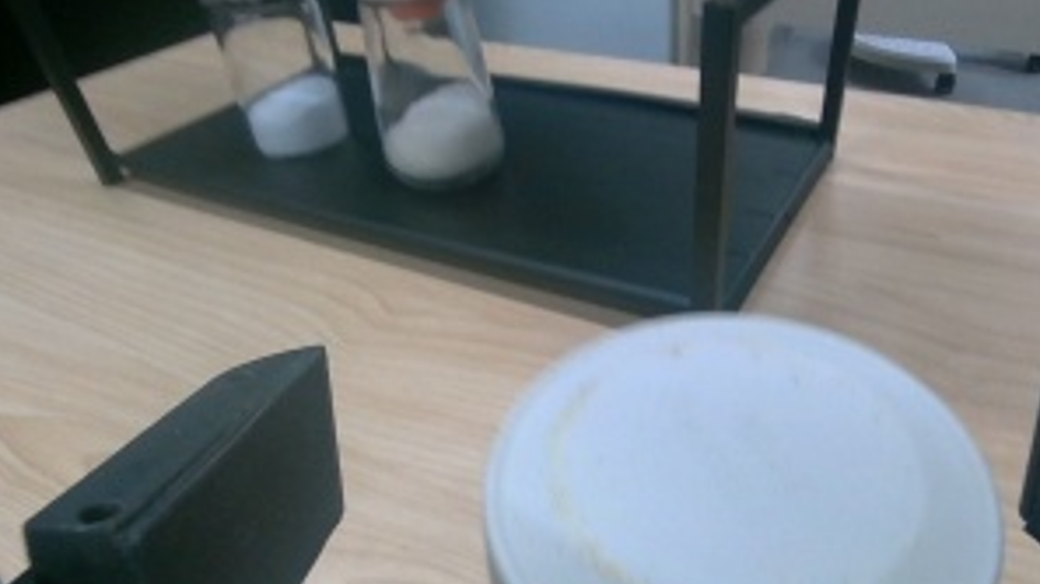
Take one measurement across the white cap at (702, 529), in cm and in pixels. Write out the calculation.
True size ≈ 6.1 cm
Edge pixels: (484, 529), (999, 529)
Apparent size = 999 - 484 = 515 px
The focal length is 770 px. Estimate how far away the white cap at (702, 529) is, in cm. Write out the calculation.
Distance from the camera = focal length * true size / apparent size = 770 * 6.1 / 515 = 9.1 cm
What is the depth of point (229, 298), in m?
0.42
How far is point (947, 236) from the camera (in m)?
0.43
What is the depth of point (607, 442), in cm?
10.3
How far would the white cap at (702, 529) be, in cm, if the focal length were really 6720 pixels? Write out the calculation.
Distance from the camera = focal length * true size / apparent size = 6720 * 6.1 / 515 = 79.6 cm
